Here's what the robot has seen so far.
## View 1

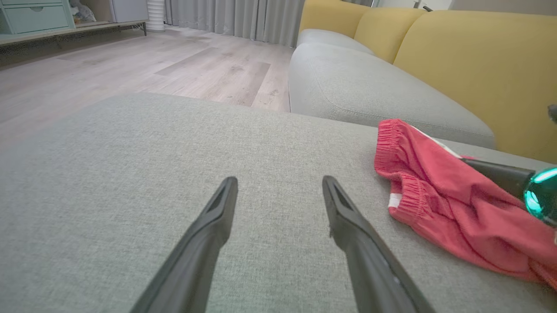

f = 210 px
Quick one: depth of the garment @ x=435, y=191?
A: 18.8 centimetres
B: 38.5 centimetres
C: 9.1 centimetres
A
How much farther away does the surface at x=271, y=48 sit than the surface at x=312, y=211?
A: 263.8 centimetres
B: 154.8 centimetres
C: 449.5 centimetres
A
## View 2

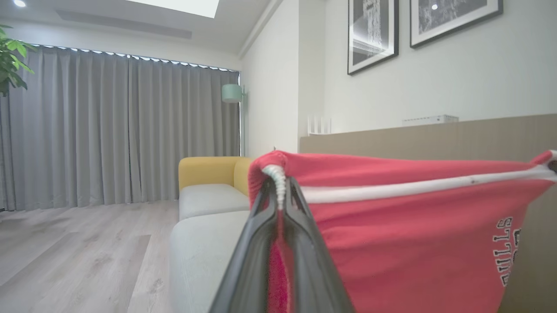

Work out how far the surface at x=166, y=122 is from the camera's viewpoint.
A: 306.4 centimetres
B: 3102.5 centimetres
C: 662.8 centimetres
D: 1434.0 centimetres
A
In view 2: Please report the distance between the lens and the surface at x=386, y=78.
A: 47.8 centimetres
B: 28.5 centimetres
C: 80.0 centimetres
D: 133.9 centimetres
D
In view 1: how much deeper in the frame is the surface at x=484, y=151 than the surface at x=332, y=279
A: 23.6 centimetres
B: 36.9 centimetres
A
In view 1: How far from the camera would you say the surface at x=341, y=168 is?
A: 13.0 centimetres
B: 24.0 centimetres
B
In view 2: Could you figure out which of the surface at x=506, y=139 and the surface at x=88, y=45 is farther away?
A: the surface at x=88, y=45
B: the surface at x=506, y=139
A
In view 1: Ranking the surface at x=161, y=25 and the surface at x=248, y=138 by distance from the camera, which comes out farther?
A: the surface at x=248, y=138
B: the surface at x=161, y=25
B
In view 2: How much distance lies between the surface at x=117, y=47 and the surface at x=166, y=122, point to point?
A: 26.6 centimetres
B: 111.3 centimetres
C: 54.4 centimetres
B
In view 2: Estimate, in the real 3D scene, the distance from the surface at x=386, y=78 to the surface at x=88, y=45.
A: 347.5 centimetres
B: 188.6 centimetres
A
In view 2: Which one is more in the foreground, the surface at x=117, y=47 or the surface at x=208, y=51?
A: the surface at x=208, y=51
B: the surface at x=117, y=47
B
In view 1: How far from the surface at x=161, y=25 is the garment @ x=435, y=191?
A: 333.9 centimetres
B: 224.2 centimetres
A
